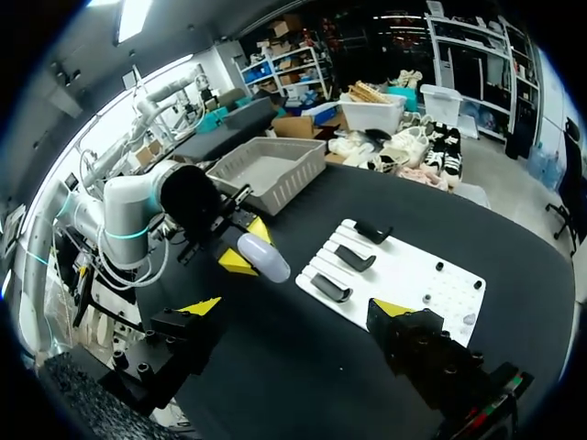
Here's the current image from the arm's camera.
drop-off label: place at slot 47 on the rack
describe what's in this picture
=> A robot arm holds a pale, rounded object over a black table with a white board and a grey bin, in a cluttered workshop with shoes and shelves behind.
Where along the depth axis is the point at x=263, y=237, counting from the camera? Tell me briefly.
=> Roughly 0.191 m from the viewpoint.
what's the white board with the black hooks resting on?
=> The white board is resting on the black table.
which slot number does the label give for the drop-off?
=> The label gives slot 47.
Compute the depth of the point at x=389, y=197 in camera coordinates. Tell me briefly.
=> The point at x=389, y=197 sits about 0.385 m away.
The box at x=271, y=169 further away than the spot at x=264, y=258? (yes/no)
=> Yes.
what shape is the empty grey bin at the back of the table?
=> Rectangular with an open top
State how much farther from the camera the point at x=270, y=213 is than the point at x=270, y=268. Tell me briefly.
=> 0.295 m, approximately.
